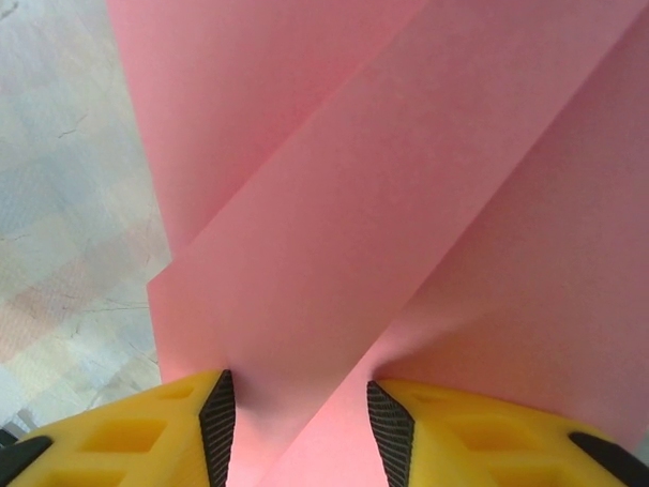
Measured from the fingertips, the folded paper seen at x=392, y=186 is 5.3 centimeters away.
